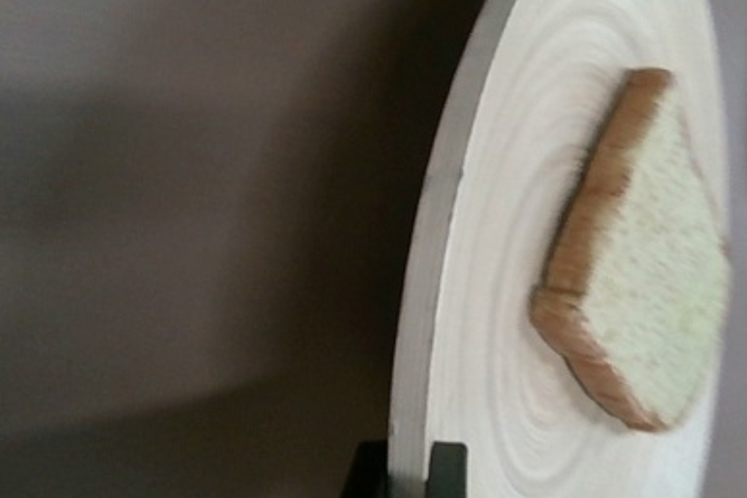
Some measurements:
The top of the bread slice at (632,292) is 5.1 centimeters above the table.
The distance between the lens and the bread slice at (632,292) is 26.5 centimeters.
